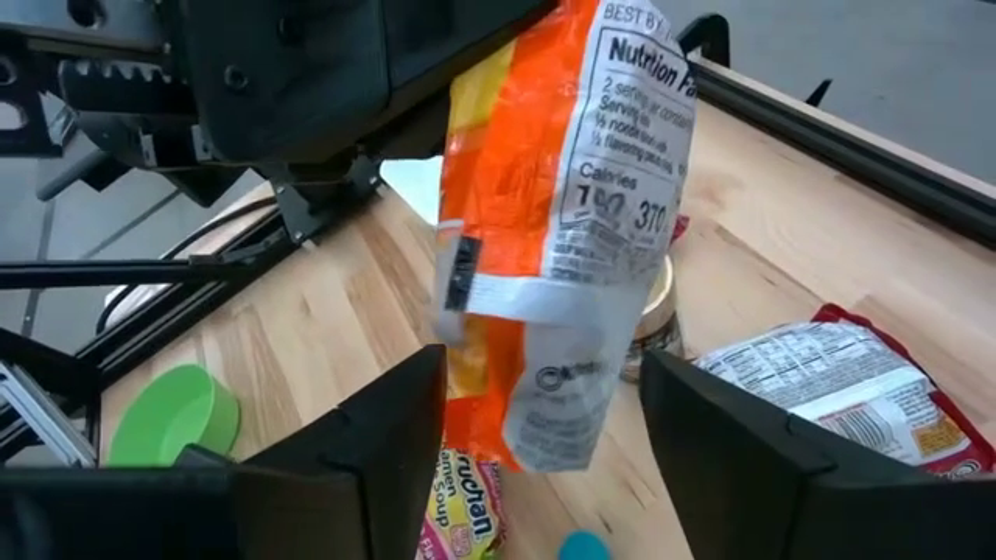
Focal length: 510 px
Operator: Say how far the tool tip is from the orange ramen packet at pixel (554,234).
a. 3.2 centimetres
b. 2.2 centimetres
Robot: a
